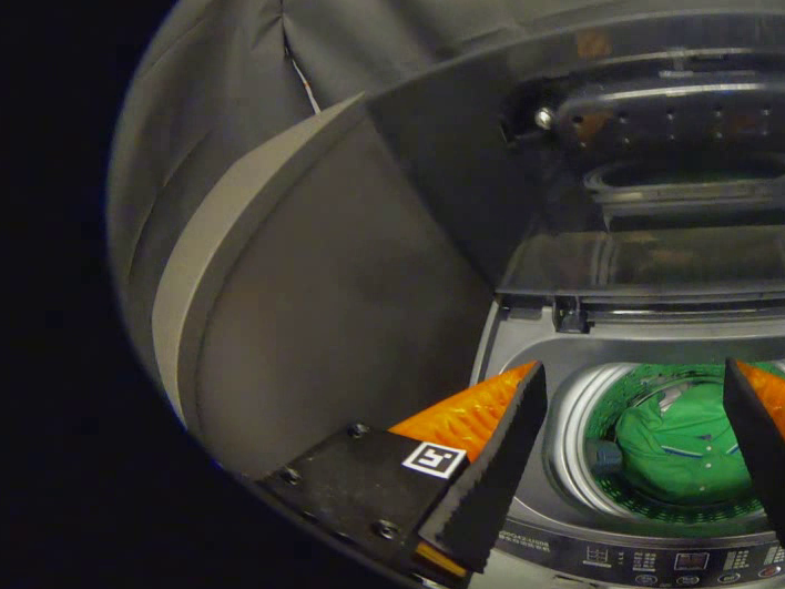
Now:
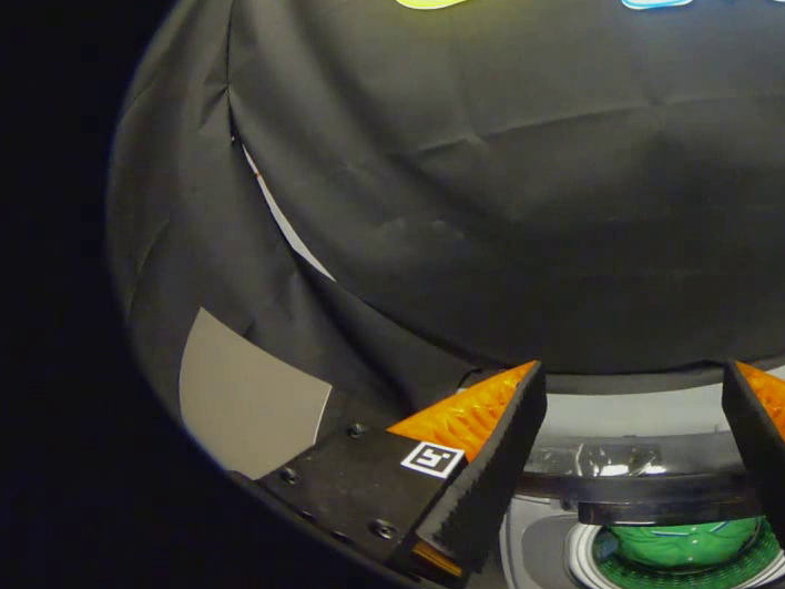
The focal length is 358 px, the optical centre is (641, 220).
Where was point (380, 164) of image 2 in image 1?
[425, 60]
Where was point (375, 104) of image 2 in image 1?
[424, 9]
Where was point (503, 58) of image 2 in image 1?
out of view
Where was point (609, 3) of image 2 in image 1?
out of view
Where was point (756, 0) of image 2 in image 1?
out of view
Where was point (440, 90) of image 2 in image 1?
out of view
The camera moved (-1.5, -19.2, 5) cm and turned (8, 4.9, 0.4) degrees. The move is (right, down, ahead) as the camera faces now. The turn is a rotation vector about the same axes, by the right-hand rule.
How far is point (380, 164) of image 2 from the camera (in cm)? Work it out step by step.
Same point in image 1: (425, 60)
Lens distortion: too large to triangulate
Estimated depth ≈ 56.5 cm
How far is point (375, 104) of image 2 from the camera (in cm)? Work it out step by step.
Same point in image 1: (424, 9)
Lens distortion: too large to triangulate
Estimated depth ≈ 49.2 cm
